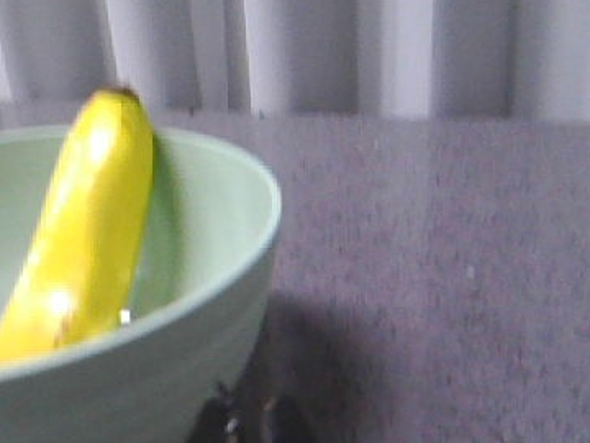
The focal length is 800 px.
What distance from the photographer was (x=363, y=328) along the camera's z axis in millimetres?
371

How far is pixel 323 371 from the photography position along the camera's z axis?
342 mm

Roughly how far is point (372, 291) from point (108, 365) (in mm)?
221

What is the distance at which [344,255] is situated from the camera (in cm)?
43.8

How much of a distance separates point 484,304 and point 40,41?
52.8 centimetres

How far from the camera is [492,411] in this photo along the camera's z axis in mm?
316

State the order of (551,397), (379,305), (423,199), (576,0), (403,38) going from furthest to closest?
(403,38), (576,0), (423,199), (379,305), (551,397)

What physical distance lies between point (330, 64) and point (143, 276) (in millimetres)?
380

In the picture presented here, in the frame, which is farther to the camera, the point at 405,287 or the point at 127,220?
the point at 405,287

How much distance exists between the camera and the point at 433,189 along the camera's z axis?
0.512 metres

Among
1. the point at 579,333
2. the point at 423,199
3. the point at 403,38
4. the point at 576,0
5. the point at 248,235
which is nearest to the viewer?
the point at 248,235

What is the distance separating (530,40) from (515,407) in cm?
39.0

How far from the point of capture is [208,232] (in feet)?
1.091

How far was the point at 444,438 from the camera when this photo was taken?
0.302m

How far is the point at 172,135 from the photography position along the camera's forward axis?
13.47 inches

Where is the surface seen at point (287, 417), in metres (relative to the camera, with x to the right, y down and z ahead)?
(-0.001, 0.026, 0.105)

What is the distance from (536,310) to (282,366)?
123 mm

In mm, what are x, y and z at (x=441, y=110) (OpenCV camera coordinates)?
(116, -88, 651)

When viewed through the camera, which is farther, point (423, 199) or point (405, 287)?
point (423, 199)

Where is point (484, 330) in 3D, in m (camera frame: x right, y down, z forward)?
(0.084, 0.049, 0.366)

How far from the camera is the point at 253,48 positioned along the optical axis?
681 millimetres

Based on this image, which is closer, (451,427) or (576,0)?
(451,427)

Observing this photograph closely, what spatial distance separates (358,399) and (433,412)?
30 millimetres
